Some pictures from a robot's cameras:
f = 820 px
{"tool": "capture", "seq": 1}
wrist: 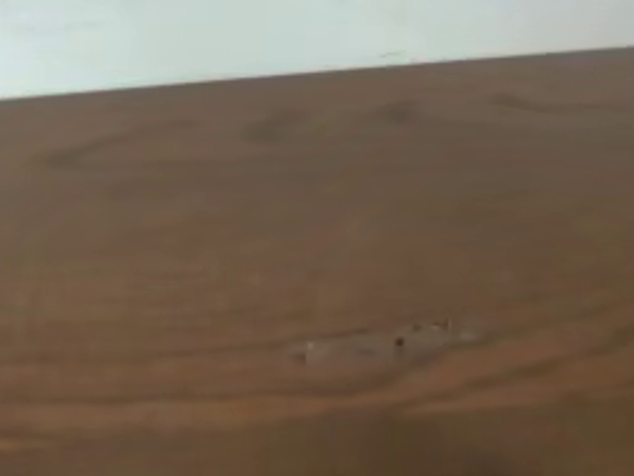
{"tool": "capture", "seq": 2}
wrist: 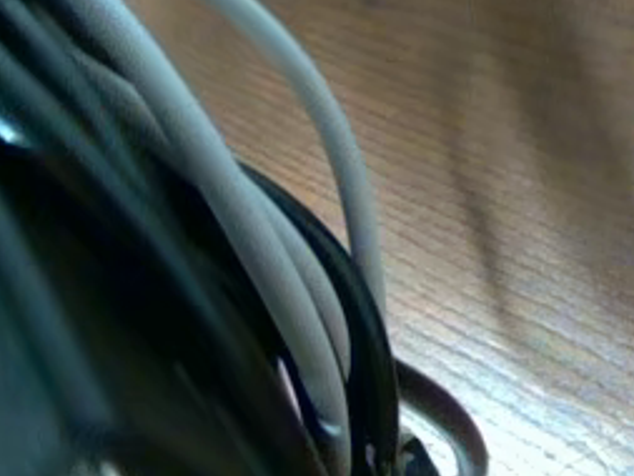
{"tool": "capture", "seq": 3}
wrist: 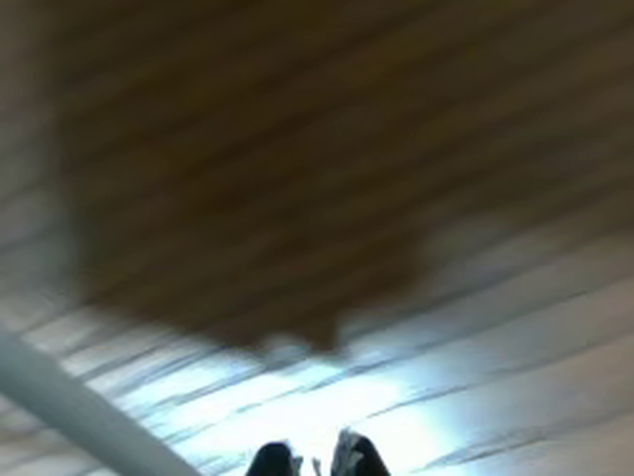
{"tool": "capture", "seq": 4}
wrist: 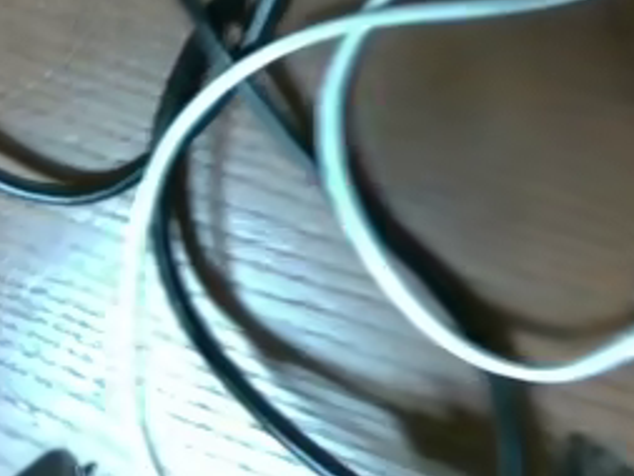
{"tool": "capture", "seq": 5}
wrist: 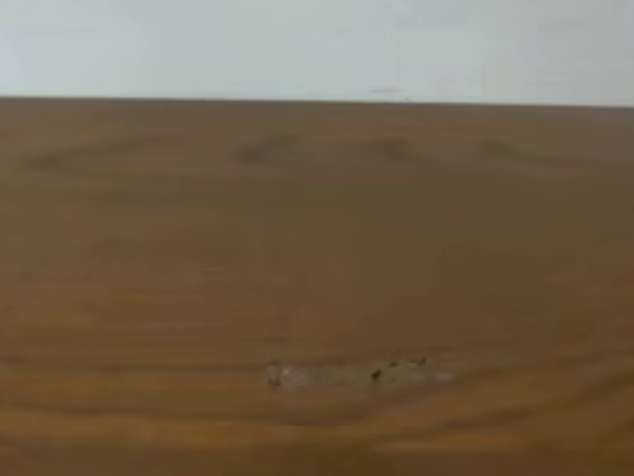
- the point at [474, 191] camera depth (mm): 508
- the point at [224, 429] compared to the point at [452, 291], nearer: point at [224, 429]
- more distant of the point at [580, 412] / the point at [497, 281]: point at [497, 281]
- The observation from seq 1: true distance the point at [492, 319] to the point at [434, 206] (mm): 98
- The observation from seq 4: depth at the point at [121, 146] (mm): 169
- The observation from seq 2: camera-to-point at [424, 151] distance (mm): 232
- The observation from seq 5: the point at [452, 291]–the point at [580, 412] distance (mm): 94
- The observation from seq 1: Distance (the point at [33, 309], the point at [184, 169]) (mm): 144
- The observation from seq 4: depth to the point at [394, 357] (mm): 173
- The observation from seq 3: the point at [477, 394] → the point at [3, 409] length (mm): 69
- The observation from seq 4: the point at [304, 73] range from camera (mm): 162
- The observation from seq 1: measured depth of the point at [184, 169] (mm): 503
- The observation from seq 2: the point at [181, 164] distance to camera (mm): 87
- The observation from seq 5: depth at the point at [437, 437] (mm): 333
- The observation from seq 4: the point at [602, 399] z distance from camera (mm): 171
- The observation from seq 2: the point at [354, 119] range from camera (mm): 246
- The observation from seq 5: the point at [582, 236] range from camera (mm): 470
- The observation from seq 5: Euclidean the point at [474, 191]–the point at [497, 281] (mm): 96
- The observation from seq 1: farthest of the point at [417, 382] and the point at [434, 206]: point at [434, 206]
